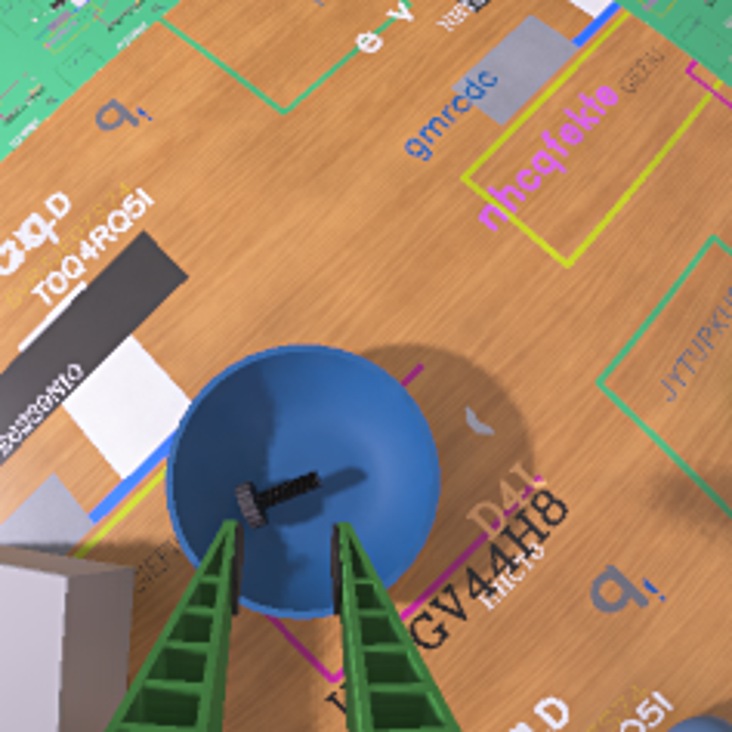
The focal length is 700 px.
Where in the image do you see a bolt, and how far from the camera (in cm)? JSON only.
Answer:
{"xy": [273, 498], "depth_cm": 27.1}

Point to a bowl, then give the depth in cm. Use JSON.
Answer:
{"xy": [294, 437], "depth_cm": 28.9}

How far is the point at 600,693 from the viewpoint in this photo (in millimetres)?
262

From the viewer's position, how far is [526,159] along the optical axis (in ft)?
1.031

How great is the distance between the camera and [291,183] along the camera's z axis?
1.044 feet

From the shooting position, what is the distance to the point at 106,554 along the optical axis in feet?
0.938

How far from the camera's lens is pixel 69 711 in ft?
0.713

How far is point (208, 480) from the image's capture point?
0.913 ft

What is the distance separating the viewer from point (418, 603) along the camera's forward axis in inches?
10.84

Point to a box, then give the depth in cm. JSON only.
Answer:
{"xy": [13, 659], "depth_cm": 21.5}
